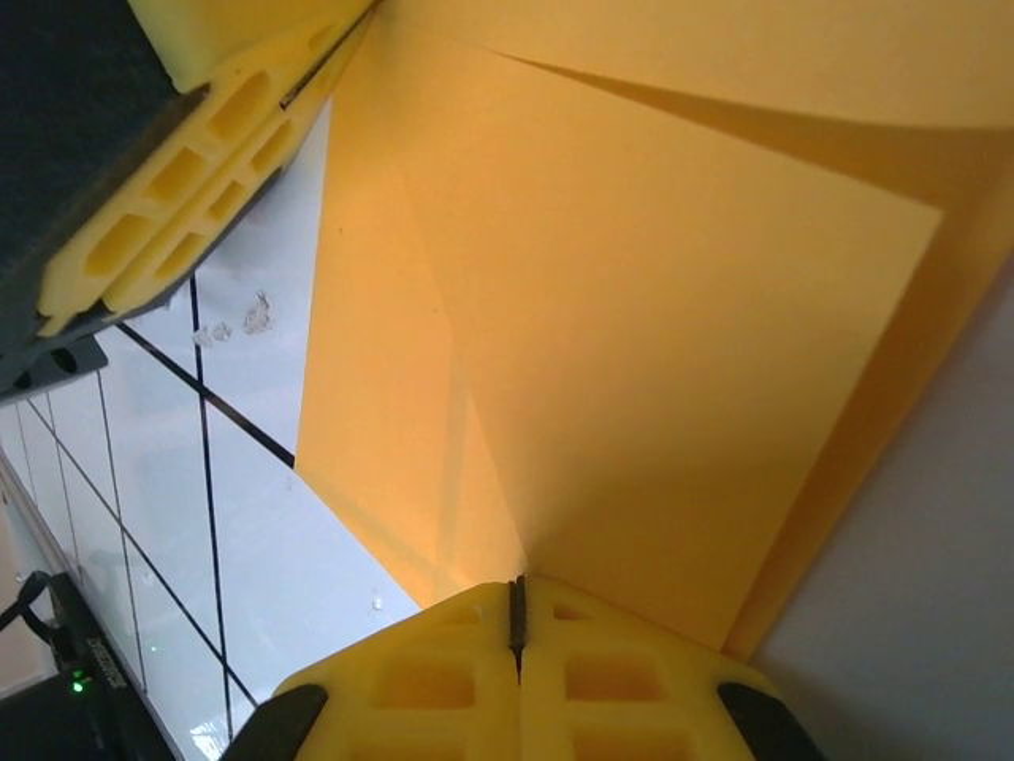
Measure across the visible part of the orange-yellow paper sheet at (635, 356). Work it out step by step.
Physical size: about 6.3 cm
Opposite edges: (588, 590), (689, 96)
Size in the image = sqrt((689 - 588)^2 + (590 - 96)^2) = 504 px
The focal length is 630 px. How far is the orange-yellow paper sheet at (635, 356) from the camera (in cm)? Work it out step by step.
Distance = focal length * physical size / size in the image = 630 * 6.3 / 504 = 7.9 cm
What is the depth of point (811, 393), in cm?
6.1
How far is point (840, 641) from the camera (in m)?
0.064
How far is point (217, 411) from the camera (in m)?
0.166
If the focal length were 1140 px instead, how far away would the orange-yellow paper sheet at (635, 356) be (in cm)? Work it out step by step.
Distance = focal length * physical size / size in the image = 1140 * 6.3 / 504 = 14.2 cm
